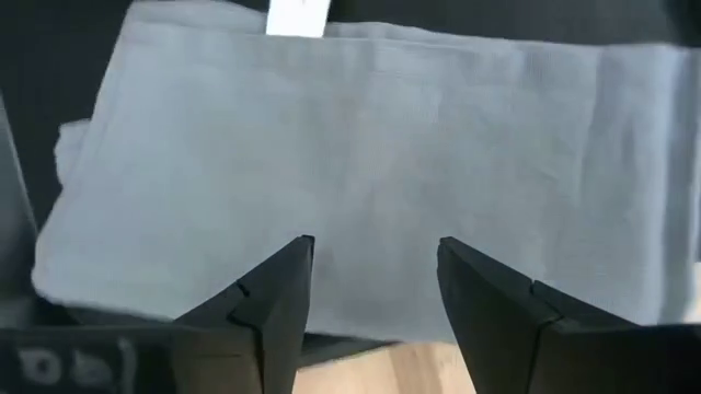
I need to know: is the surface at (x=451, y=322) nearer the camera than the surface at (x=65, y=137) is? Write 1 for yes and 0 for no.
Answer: 1
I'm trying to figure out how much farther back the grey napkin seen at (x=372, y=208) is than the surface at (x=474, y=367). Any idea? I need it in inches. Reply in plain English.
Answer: Around 2.7 inches, I think.
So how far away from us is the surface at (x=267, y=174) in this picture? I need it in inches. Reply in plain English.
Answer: Roughly 6.2 inches.
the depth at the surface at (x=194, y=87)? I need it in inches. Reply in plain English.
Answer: The surface at (x=194, y=87) sits about 6.4 inches away.
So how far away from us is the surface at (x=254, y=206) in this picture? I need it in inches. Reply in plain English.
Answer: I'd say 6.2 inches.
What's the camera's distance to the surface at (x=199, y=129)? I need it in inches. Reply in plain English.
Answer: 6.4 inches, roughly.
